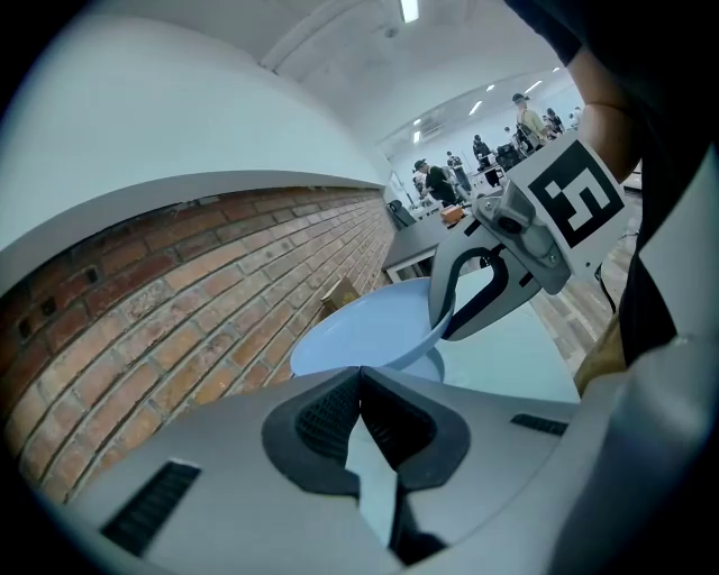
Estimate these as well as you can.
How far does the camera sit from pixel 333,339, in mm?
about 247mm
depth from camera for pixel 504,337
I need it in mm.
about 312mm
How far from the camera would you say pixel 285,286 is, in mm?
about 531mm
From where this photo was taken, how far away is pixel 387,244, in mm?
about 1669mm
Compute the depth of pixel 255,372 in camera coordinates. I need it in mm.
about 352mm
If you measured straight from pixel 333,339 to pixel 285,286 with a ruler, what would you get, in mm?
about 356mm
i need the depth for pixel 378,262
I need it in mm.
about 1282mm
